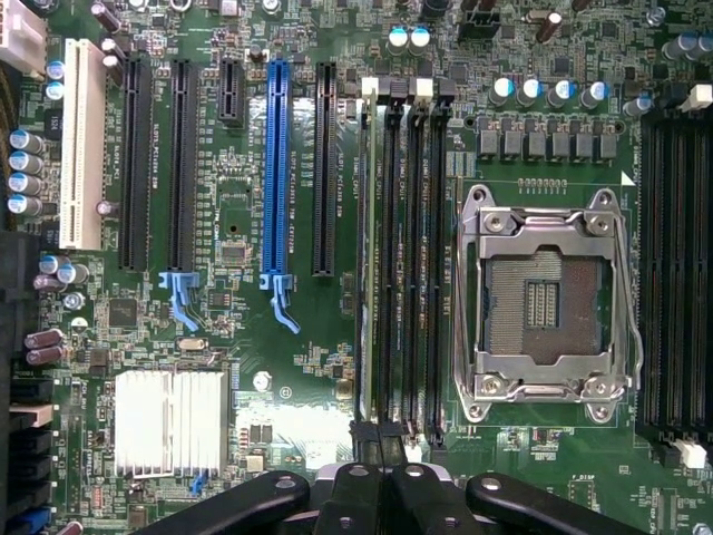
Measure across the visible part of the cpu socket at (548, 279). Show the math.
Real span ≈ 8.3 cm
Opposite edges: (547, 401), (549, 208)
Apparent span = √((549 - 547)² + (401 - 208)²) = 193 px
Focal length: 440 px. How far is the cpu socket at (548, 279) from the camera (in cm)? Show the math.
Depth = focal length · real span / apparent span = 440 · 8.3 / 193 = 18.9 cm
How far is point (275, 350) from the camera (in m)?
0.191
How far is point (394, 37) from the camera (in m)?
0.185
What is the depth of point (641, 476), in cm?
19.3
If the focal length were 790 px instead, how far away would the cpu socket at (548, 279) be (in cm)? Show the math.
Depth = focal length · real span / apparent span = 790 · 8.3 / 193 = 34.0 cm
